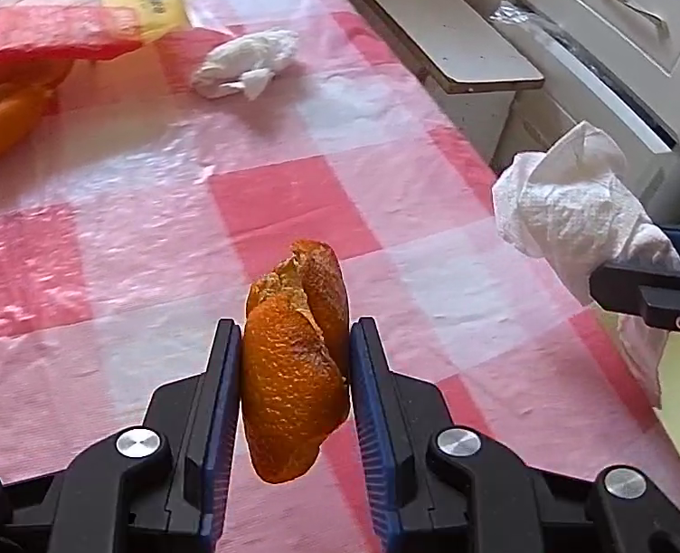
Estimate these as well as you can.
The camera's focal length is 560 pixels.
The depth of the spot at x=382, y=133 is 25.7 centimetres.
Comparing the spot at x=187, y=189 and the spot at x=498, y=19, the more distant object is the spot at x=498, y=19.
The spot at x=203, y=239 sits 20.0 centimetres from the camera.
The camera sees the spot at x=330, y=83 at a depth of 27.3 centimetres.
The distance of the spot at x=498, y=19 from the spot at x=310, y=538 is about 72.7 centimetres.
The spot at x=658, y=157 has a depth from the camera of 57.2 centimetres.
